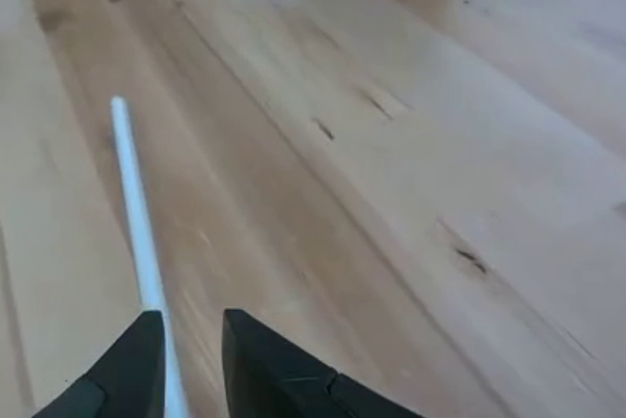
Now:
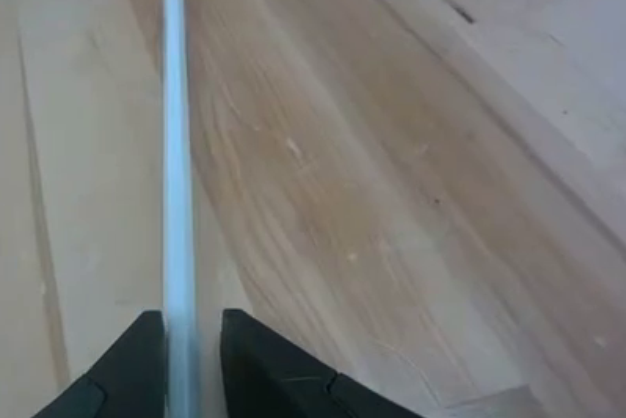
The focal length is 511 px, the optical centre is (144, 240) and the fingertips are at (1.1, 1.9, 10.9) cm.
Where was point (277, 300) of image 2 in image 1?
[194, 359]
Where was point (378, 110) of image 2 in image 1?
[265, 207]
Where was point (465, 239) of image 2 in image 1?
[320, 303]
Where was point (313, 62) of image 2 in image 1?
[218, 169]
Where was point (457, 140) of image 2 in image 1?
[318, 229]
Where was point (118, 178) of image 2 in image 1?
[72, 266]
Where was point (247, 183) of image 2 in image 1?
[168, 266]
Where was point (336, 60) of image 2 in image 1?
[235, 168]
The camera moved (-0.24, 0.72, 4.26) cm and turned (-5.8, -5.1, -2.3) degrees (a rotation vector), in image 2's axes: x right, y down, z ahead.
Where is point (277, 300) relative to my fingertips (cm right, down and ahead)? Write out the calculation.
Same point in image 1: (194, 359)
Lens distortion: small
Corrected for the turn = (194, 359) rotated by (5.8, 5.1, 2.3) degrees = (235, 309)
Shift in x = 235 − 277 = -42 px
Pixels from centre = 235 − 144 = 91 px
Depth = (focal length × move right − pixels from centre × move ahead) ÷ shift = (511 × (-0.24) − 91 × 4.26) ÷ (-42) = (-122.64 − 387.66) ÷ (-42) = -510.3 ÷ (-42) = 12.2 cm
Right of the camera = (x − centre x) × depth ÷ focal length = (277 − 144) × 12.2 ÷ 511 = 3.2 cm
Down from the camera = (y − centre y) × depth ÷ focal length = (300 − 240) × 12.2 ÷ 511 = 1.4 cm
From the fingertips = (right, down, depth) − fingertips = (3.2, 1.4, 12.2) − (1.1, 1.9, 10.9) = (2.1, -0.5, 1.3) cm
If I closed now, would that point be between the fingertips? maybe
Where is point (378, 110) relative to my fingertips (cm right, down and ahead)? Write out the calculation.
Same point in image 1: (265, 207)
Lens distortion: small
Corrected for the turn = (265, 207) rotated by (5.8, 5.1, 2.3) degrees = (318, 159)
Shift in x = 318 − 378 = -60 px
Pixels from centre = 318 − 144 = 174 px
Depth = (focal length × move right − pixels from centre × move ahead) ÷ shift = (511 × (-0.24) − 174 × 4.26) ÷ (-60) = (-122.64 − 741.24) ÷ (-60) = -863.88 ÷ (-60) = 14.4 cm
Right of the camera = (x − centre x) × depth ÷ focal length = (378 − 144) × 14.4 ÷ 511 = 6.6 cm
Down from the camera = (y − centre y) × depth ÷ focal length = (110 − 240) × 14.4 ÷ 511 = -3.7 cm
From the fingertips = (right, down, depth) − fingertips = (6.6, -3.7, 14.4) − (1.1, 1.9, 10.9) = (5.5, -5.6, 3.5) cm
If I closed now, would that point be between the fingertips? no
